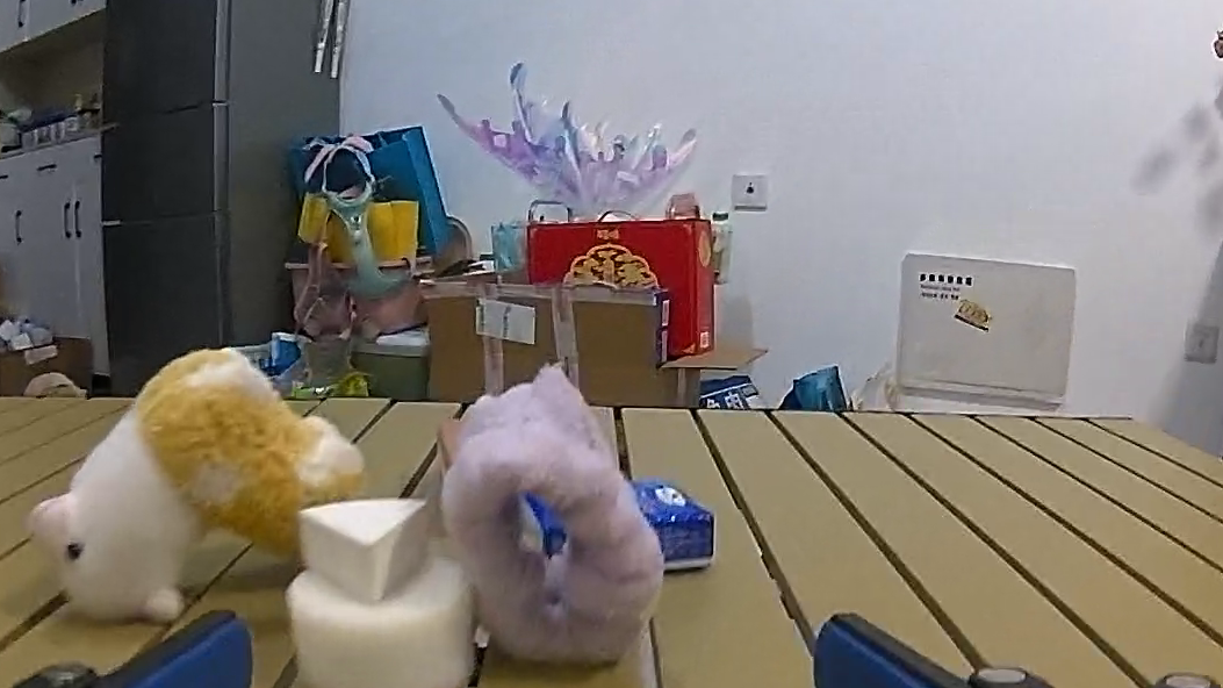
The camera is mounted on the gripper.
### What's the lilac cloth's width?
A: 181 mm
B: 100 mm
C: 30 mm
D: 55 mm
D

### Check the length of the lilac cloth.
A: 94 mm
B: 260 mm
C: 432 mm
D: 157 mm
A

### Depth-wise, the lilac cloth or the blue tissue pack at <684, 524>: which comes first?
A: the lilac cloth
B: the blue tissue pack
A

